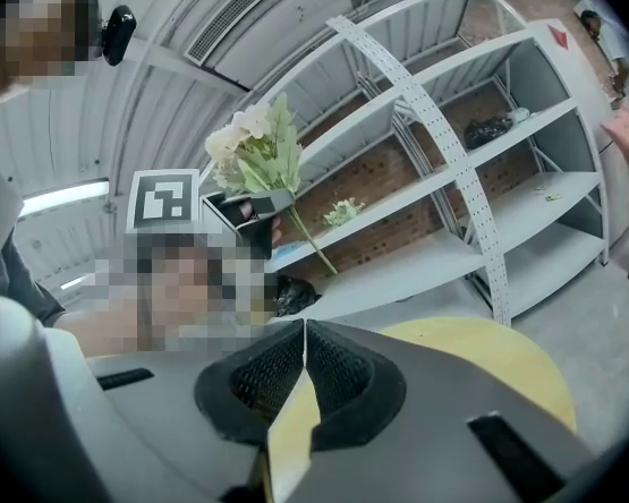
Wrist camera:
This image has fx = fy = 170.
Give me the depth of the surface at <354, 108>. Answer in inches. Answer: Approximately 43.8 inches.
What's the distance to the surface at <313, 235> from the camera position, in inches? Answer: Depth: 63.9 inches.
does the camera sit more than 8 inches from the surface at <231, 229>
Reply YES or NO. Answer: NO
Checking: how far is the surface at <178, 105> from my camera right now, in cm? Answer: It's 109.2 centimeters away.
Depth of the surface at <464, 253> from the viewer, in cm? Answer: Roughly 75.1 centimeters from the viewpoint.
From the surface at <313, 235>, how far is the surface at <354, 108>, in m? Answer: The distance is about 1.173 meters.
